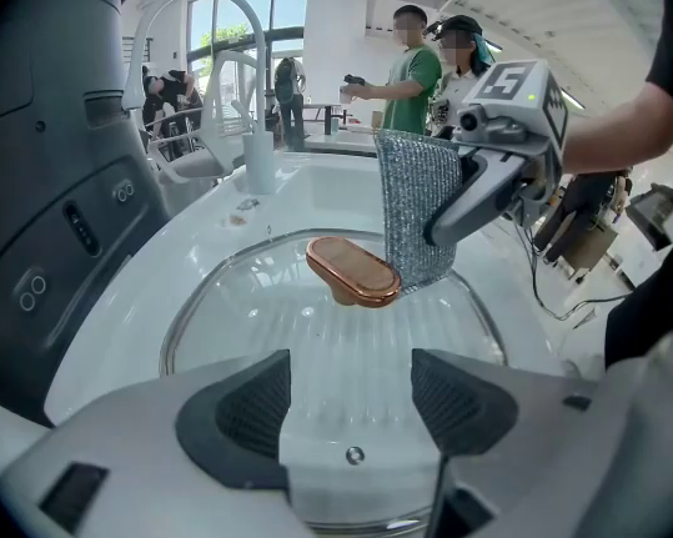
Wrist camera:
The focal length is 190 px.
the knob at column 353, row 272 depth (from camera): 12 cm.
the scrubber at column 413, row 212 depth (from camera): 13 cm.
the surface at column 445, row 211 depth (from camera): 13 cm.
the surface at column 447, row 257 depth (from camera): 16 cm.
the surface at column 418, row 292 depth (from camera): 21 cm.
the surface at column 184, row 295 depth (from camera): 17 cm.
